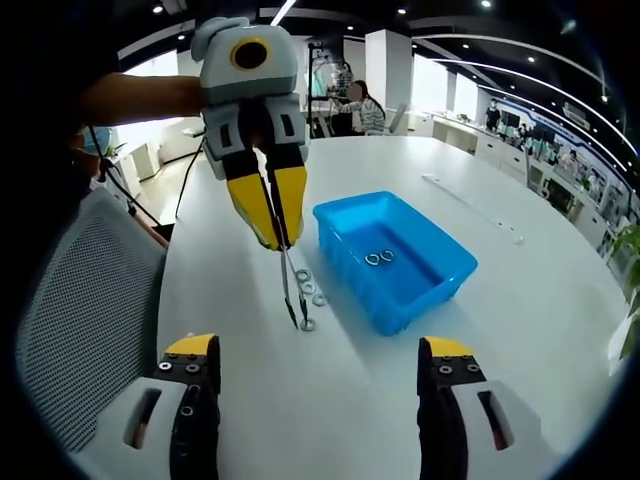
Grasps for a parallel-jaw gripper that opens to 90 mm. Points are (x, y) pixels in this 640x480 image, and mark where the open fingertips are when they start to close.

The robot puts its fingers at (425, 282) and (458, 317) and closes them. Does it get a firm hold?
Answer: Yes

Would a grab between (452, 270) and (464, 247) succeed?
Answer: No

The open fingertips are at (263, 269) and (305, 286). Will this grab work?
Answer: No

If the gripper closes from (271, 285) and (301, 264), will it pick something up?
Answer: Yes

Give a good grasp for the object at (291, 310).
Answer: [[279, 320], [291, 256]]

